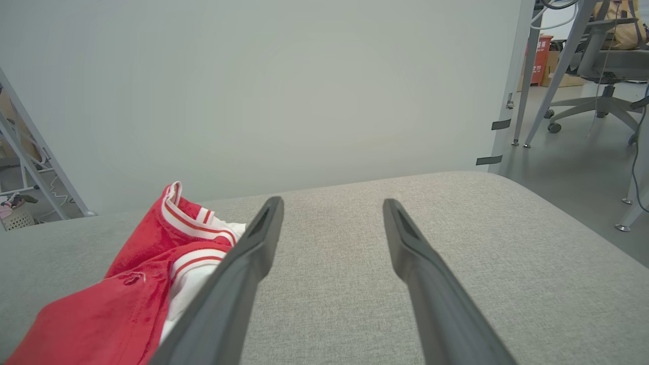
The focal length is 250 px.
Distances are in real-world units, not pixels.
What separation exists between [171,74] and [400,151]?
57.1cm

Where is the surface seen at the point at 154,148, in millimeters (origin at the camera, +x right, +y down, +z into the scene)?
(-440, -85, 641)

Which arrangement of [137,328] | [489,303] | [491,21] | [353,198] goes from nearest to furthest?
[137,328]
[489,303]
[353,198]
[491,21]

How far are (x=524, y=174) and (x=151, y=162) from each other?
1.580 metres

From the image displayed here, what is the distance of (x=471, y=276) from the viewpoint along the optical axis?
246 mm

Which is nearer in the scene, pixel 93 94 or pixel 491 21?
pixel 491 21

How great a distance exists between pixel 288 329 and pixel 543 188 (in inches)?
53.27

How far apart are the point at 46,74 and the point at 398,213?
0.865 meters

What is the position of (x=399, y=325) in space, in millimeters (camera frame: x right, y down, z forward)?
(64, 123, 209)

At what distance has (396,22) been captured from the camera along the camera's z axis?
499 millimetres

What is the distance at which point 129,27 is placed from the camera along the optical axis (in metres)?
0.507

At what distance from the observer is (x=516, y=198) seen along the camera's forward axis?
1.209 ft

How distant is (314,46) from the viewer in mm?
524

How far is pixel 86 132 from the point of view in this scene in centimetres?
62.2

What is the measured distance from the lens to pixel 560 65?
1.186 m

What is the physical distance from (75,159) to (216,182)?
39.2 cm

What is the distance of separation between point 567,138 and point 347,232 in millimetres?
1926

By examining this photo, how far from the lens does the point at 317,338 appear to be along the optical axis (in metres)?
0.206

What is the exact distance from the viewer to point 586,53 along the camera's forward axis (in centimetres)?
131.0

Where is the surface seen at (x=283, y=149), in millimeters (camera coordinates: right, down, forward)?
(-101, -80, 637)

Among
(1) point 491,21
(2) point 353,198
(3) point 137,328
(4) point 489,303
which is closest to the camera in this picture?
(3) point 137,328

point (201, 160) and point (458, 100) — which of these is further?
point (201, 160)

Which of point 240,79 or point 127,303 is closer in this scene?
point 127,303
